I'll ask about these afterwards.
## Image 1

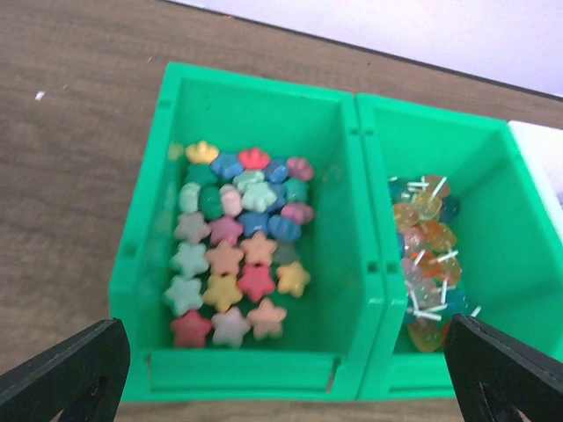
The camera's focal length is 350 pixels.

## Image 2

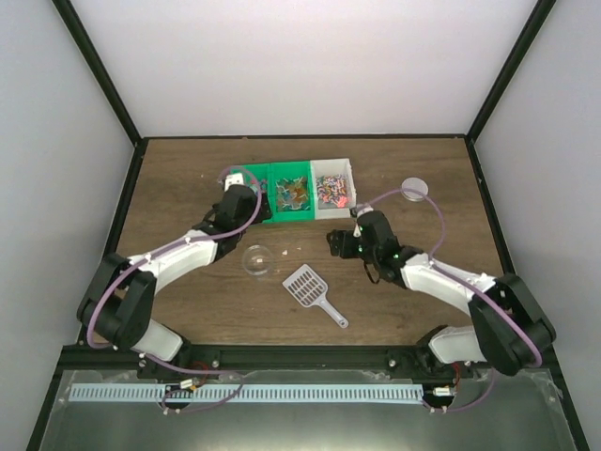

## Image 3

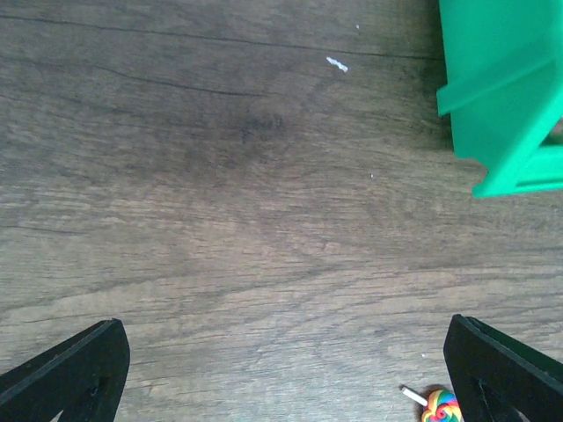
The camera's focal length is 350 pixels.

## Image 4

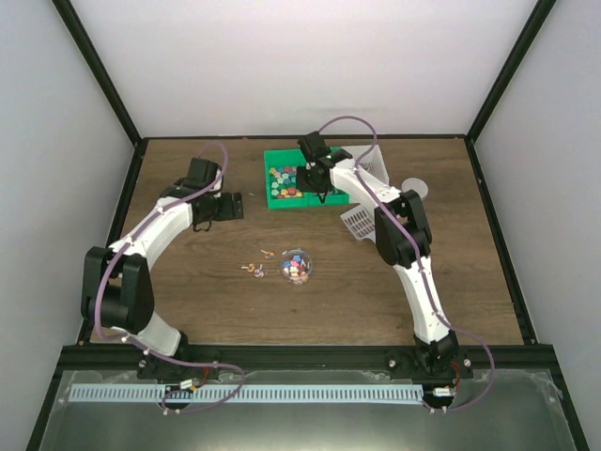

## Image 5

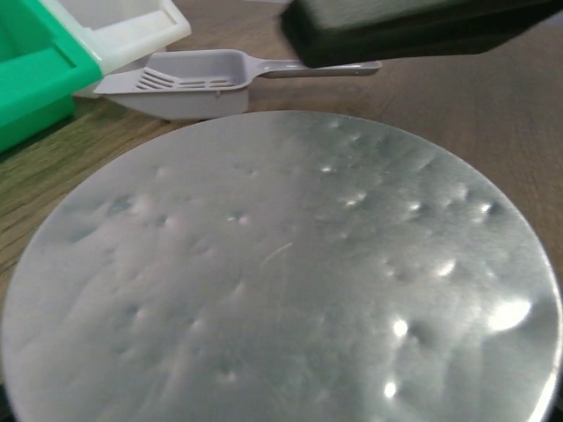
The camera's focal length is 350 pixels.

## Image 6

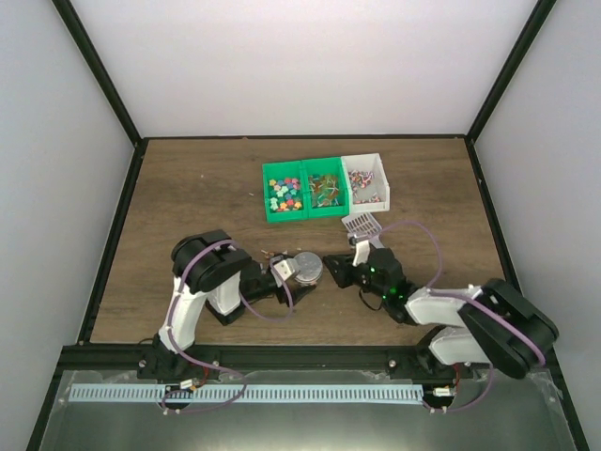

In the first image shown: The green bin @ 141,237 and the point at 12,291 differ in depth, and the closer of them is the green bin @ 141,237.
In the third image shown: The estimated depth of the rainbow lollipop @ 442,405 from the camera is 208 mm.
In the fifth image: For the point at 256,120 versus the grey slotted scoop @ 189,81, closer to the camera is the point at 256,120.
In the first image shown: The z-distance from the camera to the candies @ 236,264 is 221 mm.
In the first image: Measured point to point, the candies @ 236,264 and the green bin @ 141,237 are 79 mm apart.
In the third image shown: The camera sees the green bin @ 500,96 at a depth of 155 mm.
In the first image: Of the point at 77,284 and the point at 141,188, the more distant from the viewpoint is the point at 77,284.
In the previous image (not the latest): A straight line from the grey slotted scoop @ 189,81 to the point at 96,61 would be 67 mm long.
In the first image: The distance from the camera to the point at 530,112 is 410 mm.
